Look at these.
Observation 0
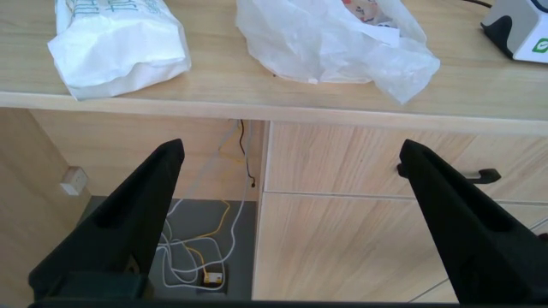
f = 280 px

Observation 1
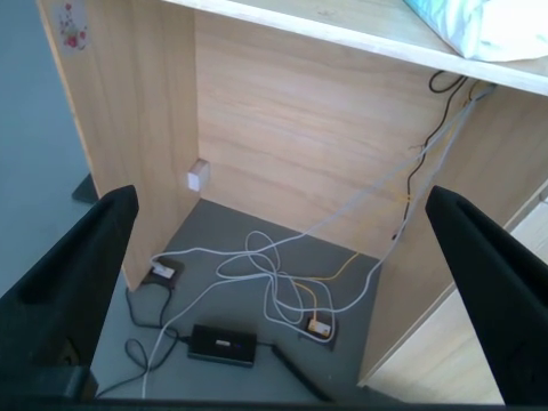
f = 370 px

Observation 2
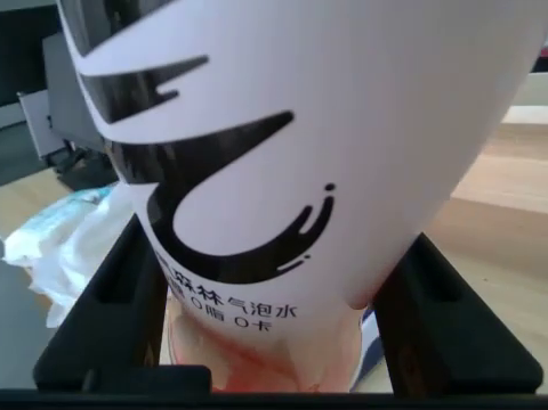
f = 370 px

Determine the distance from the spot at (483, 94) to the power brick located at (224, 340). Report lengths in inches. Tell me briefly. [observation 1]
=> Approximately 37.4 in.
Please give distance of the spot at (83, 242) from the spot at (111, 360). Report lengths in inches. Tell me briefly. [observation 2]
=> Looks like 20.5 in.
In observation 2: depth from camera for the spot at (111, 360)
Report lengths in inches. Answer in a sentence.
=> The spot at (111, 360) sits about 2.6 in away.
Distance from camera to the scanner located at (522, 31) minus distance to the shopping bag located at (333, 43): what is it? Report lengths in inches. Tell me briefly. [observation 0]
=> About 5.6 in.
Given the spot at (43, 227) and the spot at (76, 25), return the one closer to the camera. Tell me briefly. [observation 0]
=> Looks like the spot at (76, 25).
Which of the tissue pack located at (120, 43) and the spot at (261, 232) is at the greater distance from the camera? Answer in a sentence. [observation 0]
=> The spot at (261, 232) is further.
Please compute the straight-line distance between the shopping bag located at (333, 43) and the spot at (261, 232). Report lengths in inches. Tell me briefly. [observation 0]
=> Just about 12.9 in.
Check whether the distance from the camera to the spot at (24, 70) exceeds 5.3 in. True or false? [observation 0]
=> True.
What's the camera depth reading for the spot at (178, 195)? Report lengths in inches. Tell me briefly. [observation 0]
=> 50.1 in from the camera.
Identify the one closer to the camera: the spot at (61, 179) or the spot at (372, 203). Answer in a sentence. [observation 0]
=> The nearer one is the spot at (372, 203).
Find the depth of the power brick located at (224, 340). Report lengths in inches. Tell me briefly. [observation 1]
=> 44.7 in or so.
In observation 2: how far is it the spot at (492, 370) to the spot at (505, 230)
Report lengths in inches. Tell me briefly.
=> Straight line: 18.8 in.
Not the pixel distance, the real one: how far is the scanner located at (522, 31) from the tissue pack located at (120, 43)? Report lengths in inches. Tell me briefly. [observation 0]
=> About 18.8 in.
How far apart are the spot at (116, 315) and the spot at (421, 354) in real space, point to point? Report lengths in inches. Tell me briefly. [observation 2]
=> Estimated: 2.5 in.
